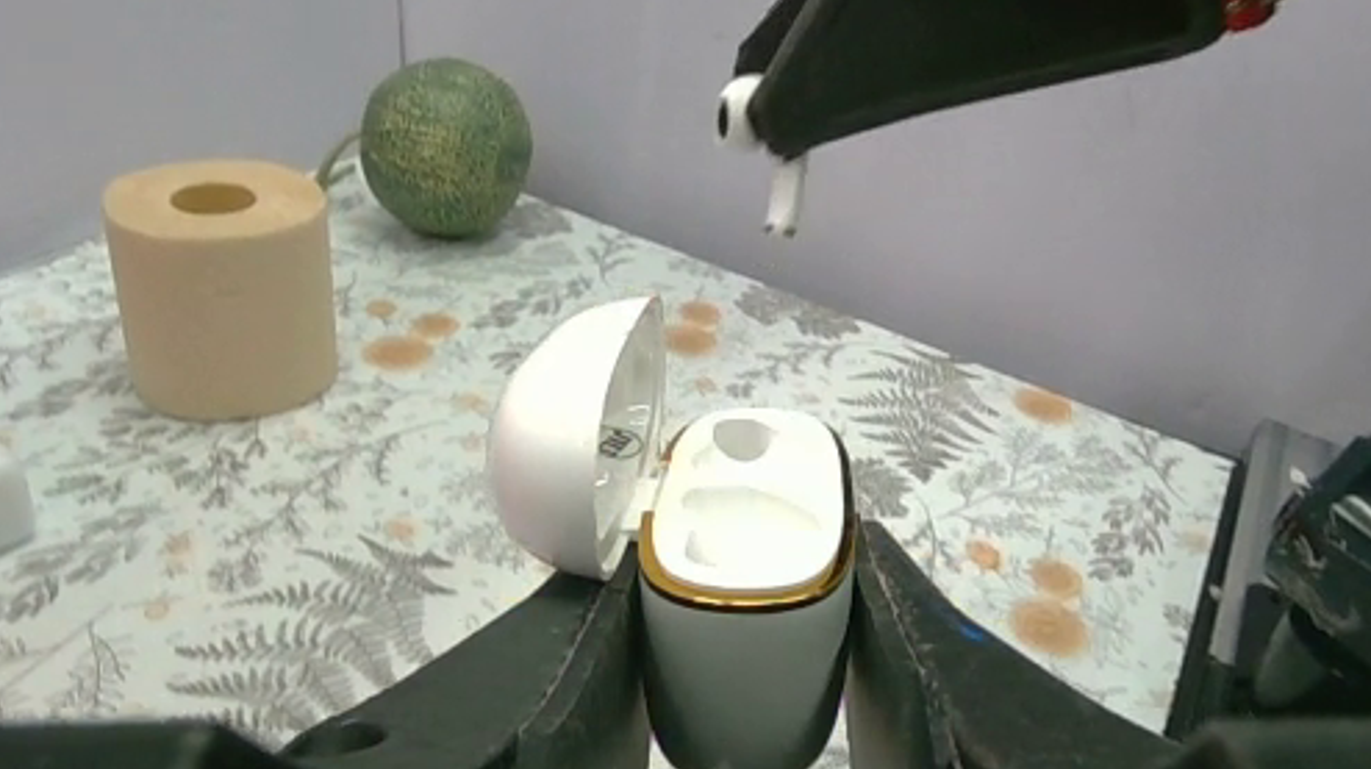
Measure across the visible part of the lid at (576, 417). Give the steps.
Physical span ≈ 2.8 cm
Endpoints: (557, 566), (591, 310)
Apparent span = √((591 − 557)² + (566 − 310)²) = 258 px
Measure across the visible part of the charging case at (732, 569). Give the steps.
Physical span ≈ 5.0 cm
Endpoints: (559, 325), (834, 712)
Apparent span = √((834 − 559)² + (712 − 325)²) = 475 px
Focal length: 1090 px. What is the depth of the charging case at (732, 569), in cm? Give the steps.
Depth = focal length × physical span / apparent span = 1090 × 5.0 / 475 = 11.5 cm
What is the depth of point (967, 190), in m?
0.758
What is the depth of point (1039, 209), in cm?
74.1
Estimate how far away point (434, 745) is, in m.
0.073
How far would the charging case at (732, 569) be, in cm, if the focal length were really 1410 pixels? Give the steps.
Depth = focal length × physical span / apparent span = 1410 × 5.0 / 475 = 14.8 cm
